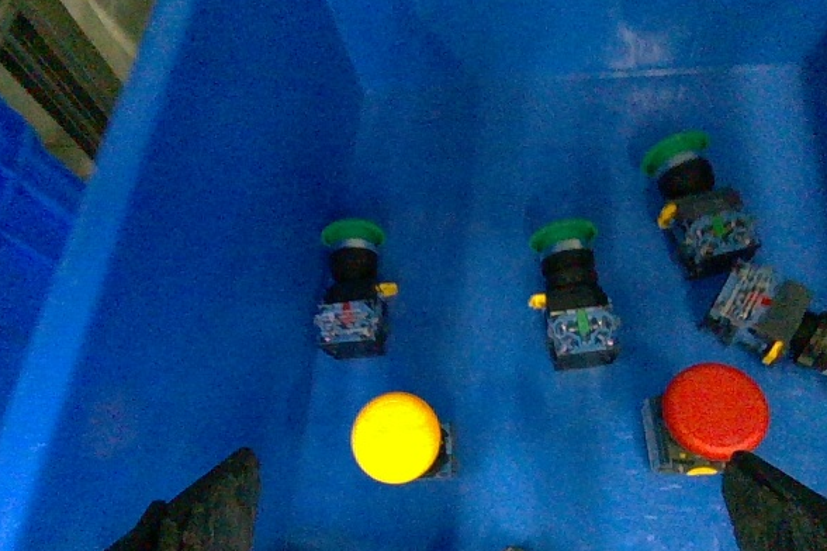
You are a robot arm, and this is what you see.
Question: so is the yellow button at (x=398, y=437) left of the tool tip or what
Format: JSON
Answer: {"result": true}

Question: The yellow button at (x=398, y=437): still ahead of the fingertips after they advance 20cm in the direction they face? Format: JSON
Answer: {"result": false}

